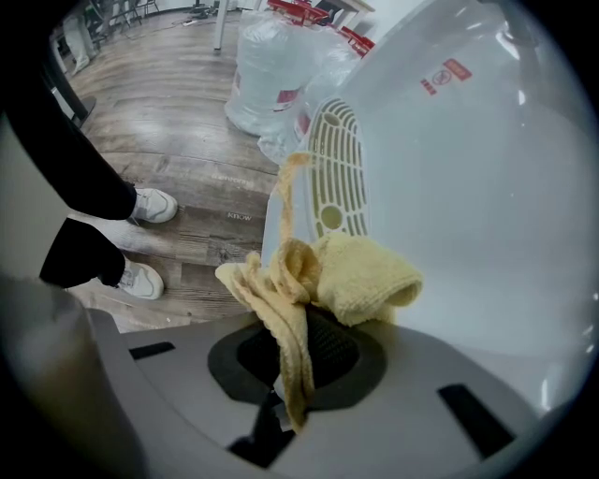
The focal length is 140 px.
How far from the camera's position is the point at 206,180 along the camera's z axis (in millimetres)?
437

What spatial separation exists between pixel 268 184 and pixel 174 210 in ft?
1.136

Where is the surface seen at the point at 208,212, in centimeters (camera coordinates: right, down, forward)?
(-32.0, -9.0, 43.3)

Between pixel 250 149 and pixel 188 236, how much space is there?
0.413 meters

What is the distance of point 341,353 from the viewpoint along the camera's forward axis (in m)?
0.065

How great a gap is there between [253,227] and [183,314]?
392mm

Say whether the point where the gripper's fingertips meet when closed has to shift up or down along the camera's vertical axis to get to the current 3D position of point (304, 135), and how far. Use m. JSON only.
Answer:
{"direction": "up", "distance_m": 0.393}

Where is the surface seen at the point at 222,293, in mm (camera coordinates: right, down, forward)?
(-268, 183, 427)

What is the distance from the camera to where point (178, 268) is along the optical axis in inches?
14.82

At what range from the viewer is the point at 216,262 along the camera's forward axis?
43.1 cm

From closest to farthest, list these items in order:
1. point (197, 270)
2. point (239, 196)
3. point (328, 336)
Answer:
1. point (328, 336)
2. point (197, 270)
3. point (239, 196)

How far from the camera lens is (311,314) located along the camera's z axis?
0.091m

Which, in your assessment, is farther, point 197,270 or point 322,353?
point 197,270

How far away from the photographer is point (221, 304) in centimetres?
42.1

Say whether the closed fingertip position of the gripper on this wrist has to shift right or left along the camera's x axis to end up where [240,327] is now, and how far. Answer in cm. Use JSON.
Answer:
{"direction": "left", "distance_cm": 2.8}

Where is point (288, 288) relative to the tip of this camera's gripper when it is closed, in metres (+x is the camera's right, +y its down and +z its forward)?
(-0.002, -0.018, -0.010)

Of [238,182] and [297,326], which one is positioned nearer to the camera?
[297,326]

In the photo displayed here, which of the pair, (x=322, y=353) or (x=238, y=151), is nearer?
(x=322, y=353)

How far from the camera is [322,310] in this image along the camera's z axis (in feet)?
0.318

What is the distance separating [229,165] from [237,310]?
0.534 meters

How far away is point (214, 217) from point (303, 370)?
50.0cm

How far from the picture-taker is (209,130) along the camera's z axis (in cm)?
44.8

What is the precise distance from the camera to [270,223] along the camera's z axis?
0.459 m

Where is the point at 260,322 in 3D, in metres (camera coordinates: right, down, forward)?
(-0.025, 0.051, 0.078)

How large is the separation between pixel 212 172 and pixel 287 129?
0.326 meters

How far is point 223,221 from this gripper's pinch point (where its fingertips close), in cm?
44.9

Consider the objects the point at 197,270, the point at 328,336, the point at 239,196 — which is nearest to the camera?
the point at 328,336
